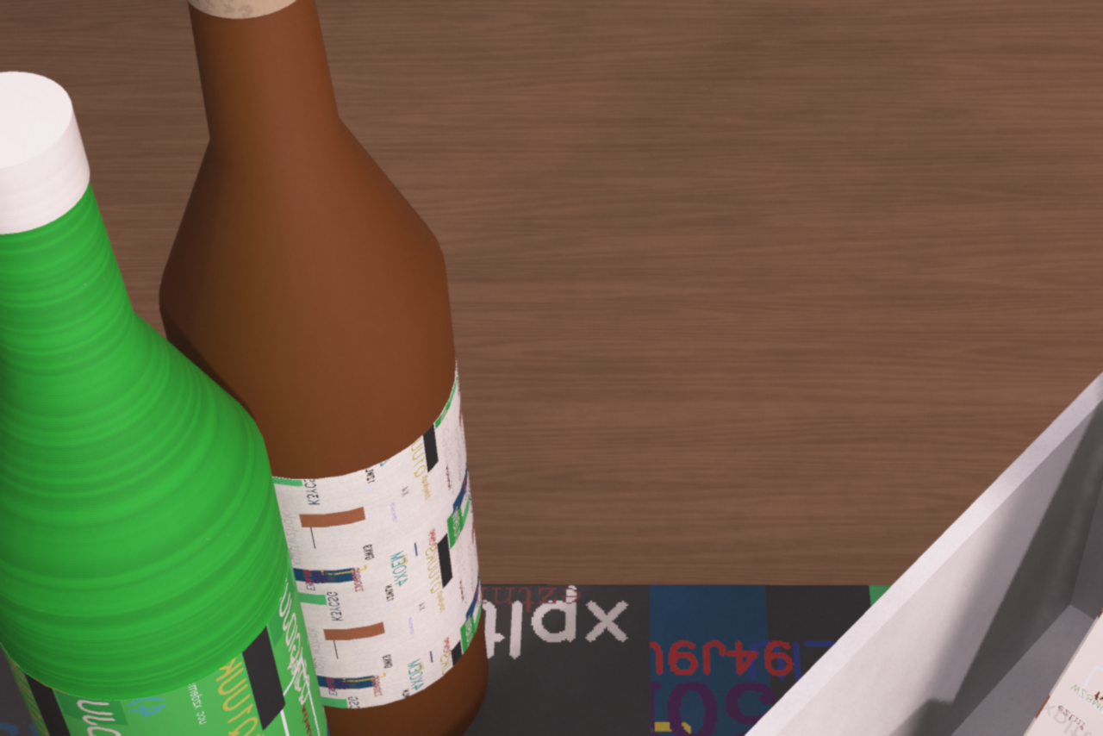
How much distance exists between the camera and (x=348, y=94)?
1907 mm

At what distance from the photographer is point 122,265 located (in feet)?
5.774

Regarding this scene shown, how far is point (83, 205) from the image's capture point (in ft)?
1.343

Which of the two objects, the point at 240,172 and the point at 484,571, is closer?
the point at 240,172

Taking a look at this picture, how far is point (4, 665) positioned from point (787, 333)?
1.081 metres

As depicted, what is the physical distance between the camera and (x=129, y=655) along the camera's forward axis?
0.470 m

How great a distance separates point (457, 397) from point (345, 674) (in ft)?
0.325

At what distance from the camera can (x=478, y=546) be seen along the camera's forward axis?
1.534 meters

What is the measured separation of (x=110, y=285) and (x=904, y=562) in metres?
1.154

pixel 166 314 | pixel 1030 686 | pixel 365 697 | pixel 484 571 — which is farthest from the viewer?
pixel 484 571

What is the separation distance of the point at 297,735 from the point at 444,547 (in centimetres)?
7.2

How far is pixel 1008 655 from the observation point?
64.1 centimetres

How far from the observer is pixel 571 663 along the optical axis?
0.664 m

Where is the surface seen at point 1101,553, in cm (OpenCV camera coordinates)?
(17.7, 6.0, 64.2)

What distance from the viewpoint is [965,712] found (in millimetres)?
636

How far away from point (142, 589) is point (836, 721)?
194 mm

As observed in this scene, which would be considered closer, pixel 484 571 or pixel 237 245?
pixel 237 245

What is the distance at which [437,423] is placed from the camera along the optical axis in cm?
54.1

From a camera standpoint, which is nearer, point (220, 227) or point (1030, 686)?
point (220, 227)

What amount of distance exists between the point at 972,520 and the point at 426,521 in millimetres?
151

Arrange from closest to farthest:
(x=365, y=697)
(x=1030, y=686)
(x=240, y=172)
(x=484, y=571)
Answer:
(x=240, y=172), (x=365, y=697), (x=1030, y=686), (x=484, y=571)

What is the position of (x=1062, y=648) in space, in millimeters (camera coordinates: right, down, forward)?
(169, 93, 658)

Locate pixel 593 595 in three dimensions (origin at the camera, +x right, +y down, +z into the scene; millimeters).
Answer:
(14, 78, 683)
